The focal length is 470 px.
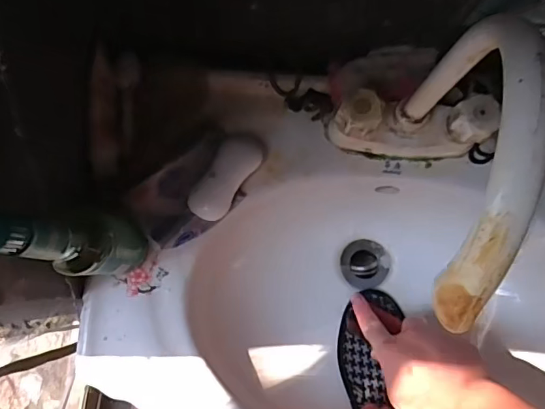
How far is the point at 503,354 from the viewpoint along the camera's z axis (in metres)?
0.51

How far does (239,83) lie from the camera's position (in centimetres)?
47.4

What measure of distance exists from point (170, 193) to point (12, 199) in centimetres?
16.0

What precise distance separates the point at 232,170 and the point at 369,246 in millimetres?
213

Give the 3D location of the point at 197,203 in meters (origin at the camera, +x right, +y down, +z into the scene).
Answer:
(-0.073, -0.001, 0.454)

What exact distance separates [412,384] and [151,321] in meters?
0.24

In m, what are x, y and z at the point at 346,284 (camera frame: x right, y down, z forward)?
(0.087, 0.095, 0.566)

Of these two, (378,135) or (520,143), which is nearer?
(520,143)

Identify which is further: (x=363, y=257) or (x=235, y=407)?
(x=363, y=257)

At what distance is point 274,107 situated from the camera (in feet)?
1.55

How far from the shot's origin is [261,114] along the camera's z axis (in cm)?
47.4

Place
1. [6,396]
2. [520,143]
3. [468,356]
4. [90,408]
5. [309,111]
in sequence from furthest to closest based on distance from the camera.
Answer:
[6,396]
[90,408]
[309,111]
[468,356]
[520,143]

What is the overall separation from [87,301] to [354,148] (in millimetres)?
296

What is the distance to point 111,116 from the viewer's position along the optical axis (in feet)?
1.49

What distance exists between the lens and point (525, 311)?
0.51 m

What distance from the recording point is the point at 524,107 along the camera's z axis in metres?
0.21

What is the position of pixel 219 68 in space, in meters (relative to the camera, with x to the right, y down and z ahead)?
(-0.053, -0.134, 0.471)

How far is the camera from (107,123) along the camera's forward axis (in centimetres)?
45.0

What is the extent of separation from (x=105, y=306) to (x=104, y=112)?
0.614ft

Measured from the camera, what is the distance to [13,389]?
1.15 m

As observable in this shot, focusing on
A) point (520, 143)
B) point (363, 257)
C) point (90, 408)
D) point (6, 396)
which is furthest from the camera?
point (6, 396)

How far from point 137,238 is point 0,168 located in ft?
0.52

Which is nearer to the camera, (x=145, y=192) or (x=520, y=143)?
(x=520, y=143)
